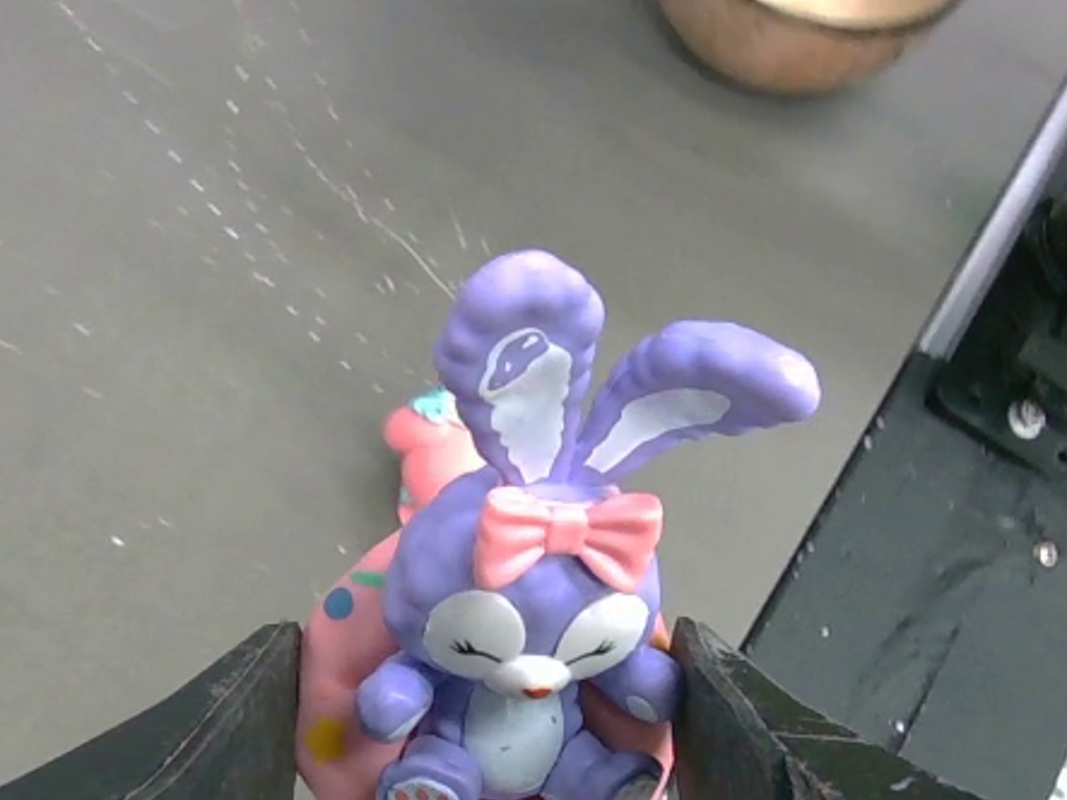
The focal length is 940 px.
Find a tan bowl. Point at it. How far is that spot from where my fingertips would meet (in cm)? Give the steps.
Where the fingertips would meet: at (485, 648), depth ≈ 14.9 cm
Tan bowl: at (791, 20), depth ≈ 32.6 cm
Ahead = object depth - fingertip depth = 32.6 - 14.9 = 17.7 cm
Right of the fingertips ≈ 10.8 cm
Down from the fingertips ≈ -19.6 cm
Total distance = √(ahead² + right² + down²) = √(17.7² + 10.8² + (-19.6)²) = 28.5 cm
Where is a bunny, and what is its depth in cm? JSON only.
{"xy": [523, 579], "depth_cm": 11.2}
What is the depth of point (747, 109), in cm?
39.5
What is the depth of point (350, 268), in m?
0.35
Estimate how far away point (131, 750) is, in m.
0.09
